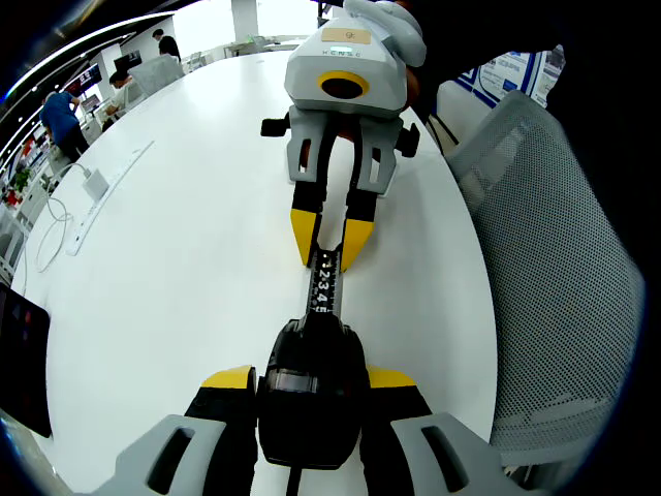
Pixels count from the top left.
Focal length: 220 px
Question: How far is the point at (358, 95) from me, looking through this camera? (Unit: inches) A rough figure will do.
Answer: 4 inches.

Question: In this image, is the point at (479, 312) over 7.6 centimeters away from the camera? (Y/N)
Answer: Y

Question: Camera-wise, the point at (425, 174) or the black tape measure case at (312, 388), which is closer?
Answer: The black tape measure case at (312, 388), I think.

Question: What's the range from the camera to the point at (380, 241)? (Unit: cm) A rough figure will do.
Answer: The point at (380, 241) sits about 21 centimeters away.

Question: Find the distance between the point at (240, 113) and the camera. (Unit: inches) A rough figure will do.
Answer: 14 inches, roughly.

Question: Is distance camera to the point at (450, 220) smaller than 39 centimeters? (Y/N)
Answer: Y

